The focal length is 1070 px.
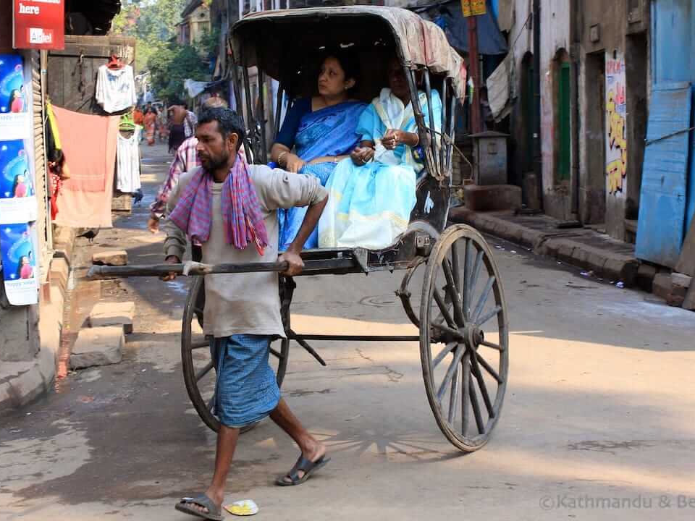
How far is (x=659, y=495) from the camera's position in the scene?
4.74 m

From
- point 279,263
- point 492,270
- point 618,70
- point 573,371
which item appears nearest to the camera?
point 279,263

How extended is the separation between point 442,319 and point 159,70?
48.0 metres

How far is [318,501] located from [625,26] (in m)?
10.3

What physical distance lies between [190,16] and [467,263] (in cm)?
6454

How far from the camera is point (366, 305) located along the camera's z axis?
10.1 meters

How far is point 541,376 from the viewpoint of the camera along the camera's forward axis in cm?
721

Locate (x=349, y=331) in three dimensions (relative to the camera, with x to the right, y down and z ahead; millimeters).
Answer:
(15, 585, 8875)

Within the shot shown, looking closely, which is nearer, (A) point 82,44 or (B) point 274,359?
(B) point 274,359

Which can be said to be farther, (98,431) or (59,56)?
(59,56)

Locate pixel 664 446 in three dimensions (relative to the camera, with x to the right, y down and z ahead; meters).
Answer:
(1.65, 0.96, 5.55)

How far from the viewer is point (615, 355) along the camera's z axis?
7.83 meters

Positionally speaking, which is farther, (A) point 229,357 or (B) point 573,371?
(B) point 573,371

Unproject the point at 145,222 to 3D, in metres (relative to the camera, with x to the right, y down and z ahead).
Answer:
(-3.57, -0.67, 18.95)

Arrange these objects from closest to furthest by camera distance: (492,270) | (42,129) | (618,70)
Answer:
(492,270), (42,129), (618,70)

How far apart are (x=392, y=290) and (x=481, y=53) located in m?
10.4

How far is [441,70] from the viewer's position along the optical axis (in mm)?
6351

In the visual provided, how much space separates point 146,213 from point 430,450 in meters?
15.8

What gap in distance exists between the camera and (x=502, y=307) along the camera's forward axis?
609cm

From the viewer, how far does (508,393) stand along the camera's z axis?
679 centimetres

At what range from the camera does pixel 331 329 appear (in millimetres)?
8962

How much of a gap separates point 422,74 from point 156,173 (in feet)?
85.8

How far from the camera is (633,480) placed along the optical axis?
16.3ft
